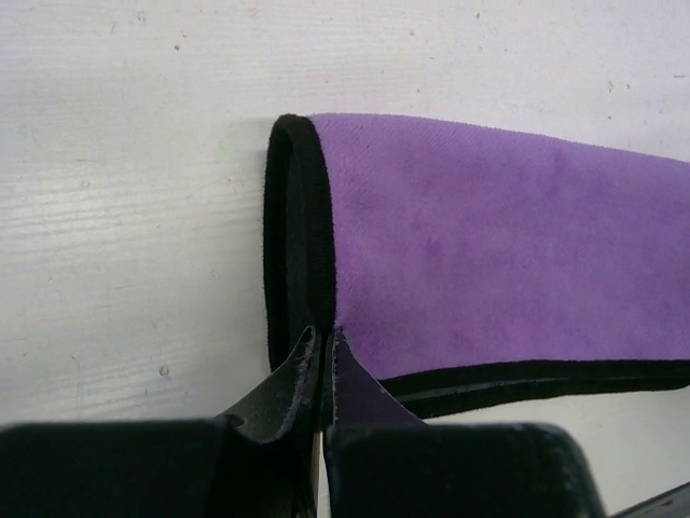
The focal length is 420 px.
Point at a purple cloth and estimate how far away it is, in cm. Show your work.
Position in the image: (492, 245)
Opposite edges: (500, 131), (500, 362)
Size in the image = 362 - 131 = 231 px
Physical size ≈ 11.9 cm
Depth = focal length × physical size / size in the image = 420 × 11.9 / 231 = 21.6 cm
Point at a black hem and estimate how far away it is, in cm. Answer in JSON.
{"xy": [293, 145], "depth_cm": 16.2}
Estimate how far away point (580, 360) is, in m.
0.238
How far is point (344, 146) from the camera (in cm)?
17.2
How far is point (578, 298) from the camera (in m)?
0.238
